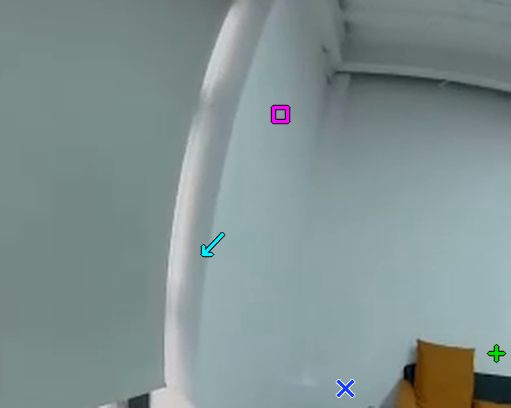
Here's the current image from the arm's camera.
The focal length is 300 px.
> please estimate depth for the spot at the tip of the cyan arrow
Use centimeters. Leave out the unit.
117
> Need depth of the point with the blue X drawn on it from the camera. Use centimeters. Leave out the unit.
169
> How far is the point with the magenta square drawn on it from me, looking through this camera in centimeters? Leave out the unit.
165
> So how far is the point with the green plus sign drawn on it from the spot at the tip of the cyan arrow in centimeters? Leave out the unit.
185
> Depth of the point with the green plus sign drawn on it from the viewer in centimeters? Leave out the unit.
131
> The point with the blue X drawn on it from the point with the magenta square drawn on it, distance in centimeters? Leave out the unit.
176
